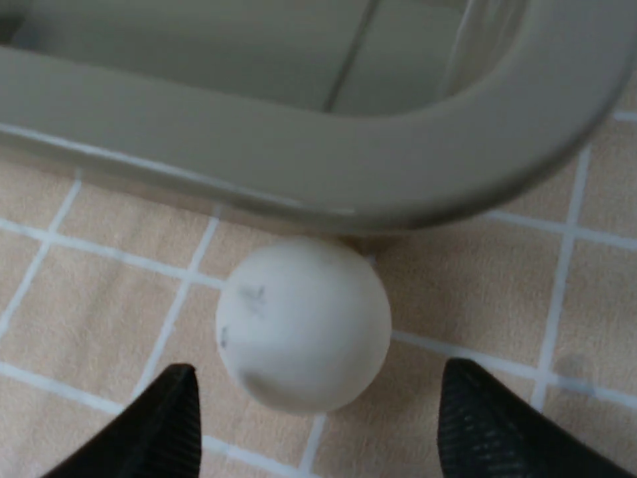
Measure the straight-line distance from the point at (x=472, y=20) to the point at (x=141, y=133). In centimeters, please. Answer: 14
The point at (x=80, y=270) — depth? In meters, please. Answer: 0.17
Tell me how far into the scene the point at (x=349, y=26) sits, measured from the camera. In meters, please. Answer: 0.19
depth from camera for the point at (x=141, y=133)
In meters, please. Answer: 0.08
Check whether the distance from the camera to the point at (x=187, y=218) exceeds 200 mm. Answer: no
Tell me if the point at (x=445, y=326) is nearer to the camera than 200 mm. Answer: yes
